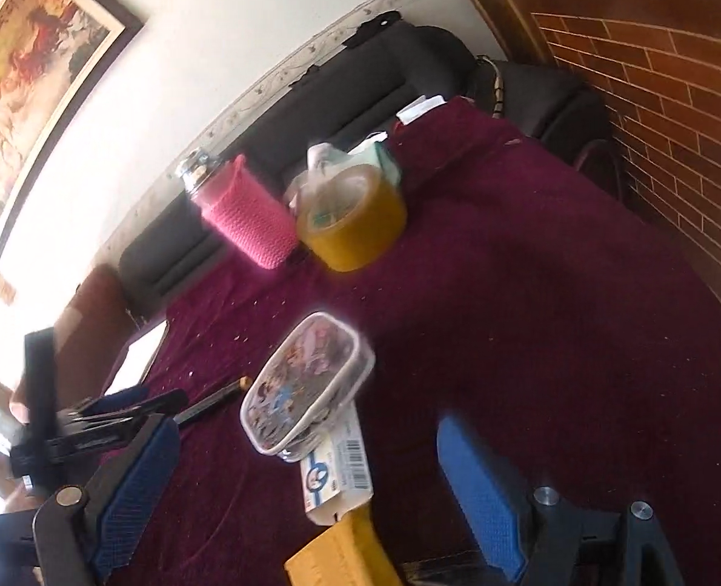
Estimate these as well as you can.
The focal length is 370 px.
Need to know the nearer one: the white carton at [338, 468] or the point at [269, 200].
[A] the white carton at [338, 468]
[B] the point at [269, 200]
A
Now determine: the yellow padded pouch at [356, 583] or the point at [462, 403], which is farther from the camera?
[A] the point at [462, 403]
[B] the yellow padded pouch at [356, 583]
A
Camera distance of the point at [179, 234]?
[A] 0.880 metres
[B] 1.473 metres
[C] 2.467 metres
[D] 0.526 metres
B
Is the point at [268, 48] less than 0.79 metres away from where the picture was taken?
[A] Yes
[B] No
B
